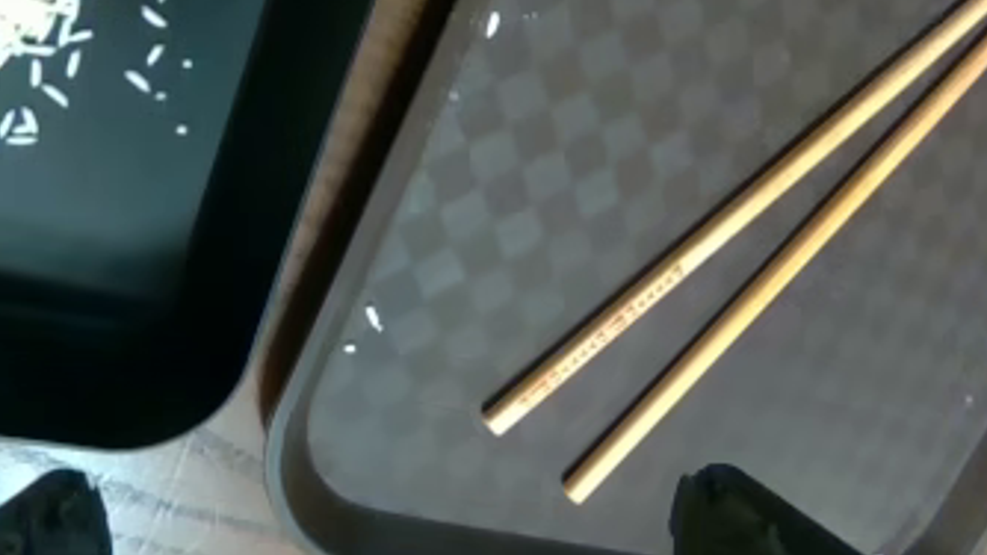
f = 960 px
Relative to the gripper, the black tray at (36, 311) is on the left.
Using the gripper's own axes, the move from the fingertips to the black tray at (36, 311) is 3.2 inches left, 2.3 inches down and 4.8 inches forward.
